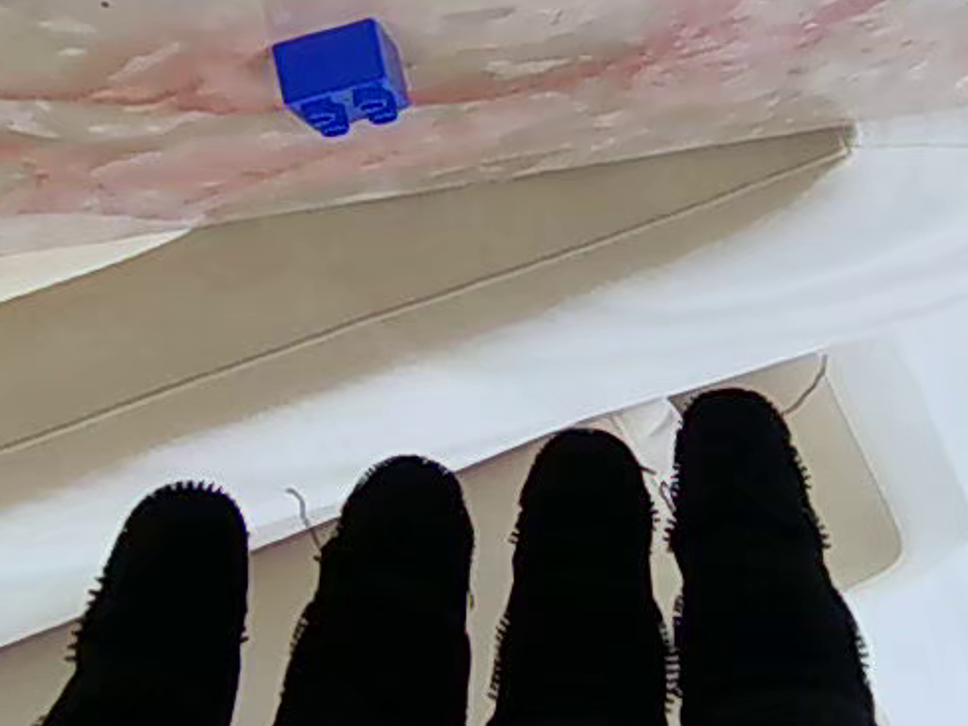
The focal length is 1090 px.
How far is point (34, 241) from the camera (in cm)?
44.2
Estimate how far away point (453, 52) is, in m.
0.354
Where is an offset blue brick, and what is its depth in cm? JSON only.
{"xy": [338, 64], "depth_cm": 31.4}
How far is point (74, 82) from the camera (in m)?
0.307
